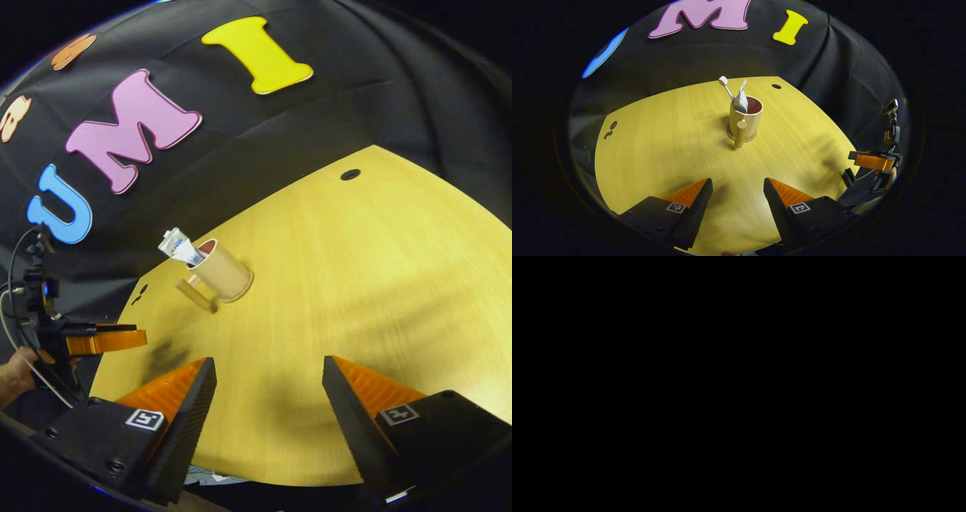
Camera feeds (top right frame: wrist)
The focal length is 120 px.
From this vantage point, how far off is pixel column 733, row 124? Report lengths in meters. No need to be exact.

0.28

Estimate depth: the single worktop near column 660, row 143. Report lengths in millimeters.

276

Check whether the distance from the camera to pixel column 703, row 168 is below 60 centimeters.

yes

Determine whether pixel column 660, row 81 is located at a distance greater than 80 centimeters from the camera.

no

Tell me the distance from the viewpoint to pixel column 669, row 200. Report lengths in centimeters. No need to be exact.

7

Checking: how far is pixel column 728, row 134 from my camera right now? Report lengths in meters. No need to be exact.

0.33

